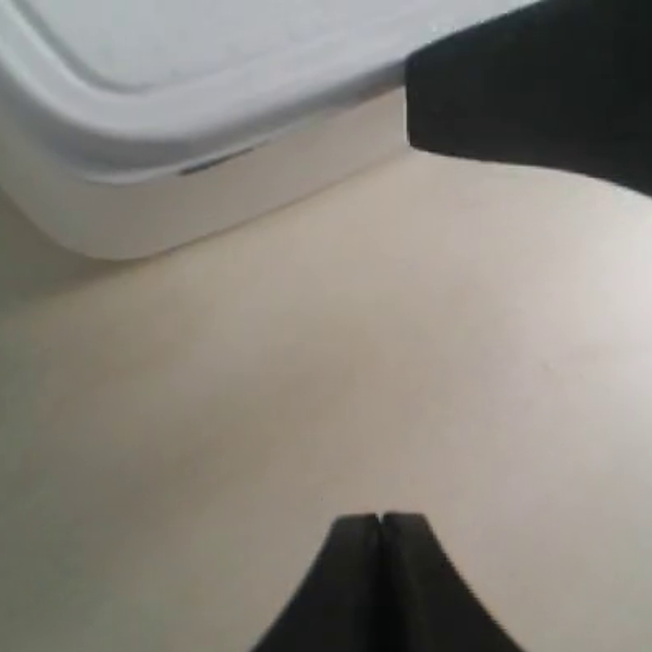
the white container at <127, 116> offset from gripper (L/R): Left by 4.1 centimeters.
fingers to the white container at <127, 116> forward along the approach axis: 3.5 centimeters.
